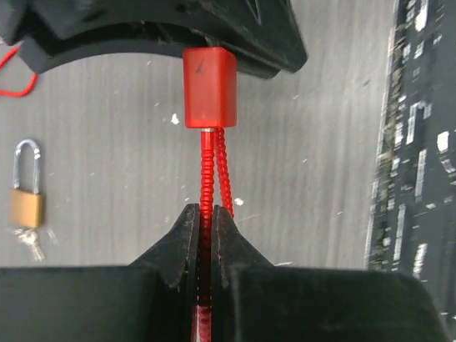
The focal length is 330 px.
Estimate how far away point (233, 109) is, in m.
0.135
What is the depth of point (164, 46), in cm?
13.7
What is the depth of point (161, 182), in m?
0.350
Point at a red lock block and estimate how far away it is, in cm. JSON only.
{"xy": [210, 67], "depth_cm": 12.8}
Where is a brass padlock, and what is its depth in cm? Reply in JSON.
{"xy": [27, 203], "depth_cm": 42.5}
